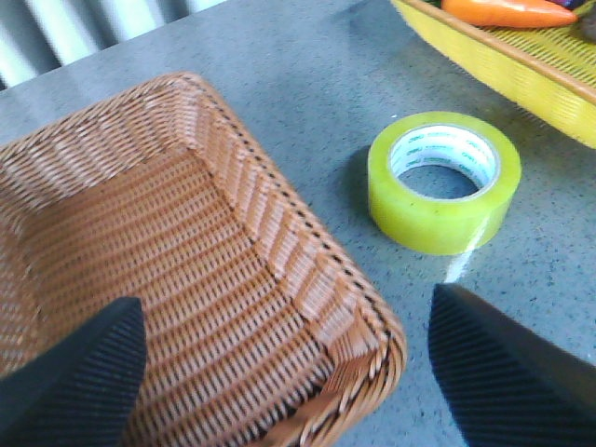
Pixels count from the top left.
Input: Tell me: the spot at pixel 574,88 or the spot at pixel 580,404, which is nearer the camera?
a. the spot at pixel 574,88
b. the spot at pixel 580,404
Output: b.
Input: What's the camera depth reading for the spot at pixel 373,76?
a. 43.5 in
b. 19.6 in
c. 29.2 in
Output: b.
Input: What's the depth of the spot at pixel 438,327 in this frame?
a. 7.6 in
b. 4.0 in
c. 2.2 in
d. 1.2 in
Output: b.
Input: Distance of the spot at pixel 484,250 from the lens?
a. 5.4 in
b. 13.9 in
c. 8.7 in
Output: b.
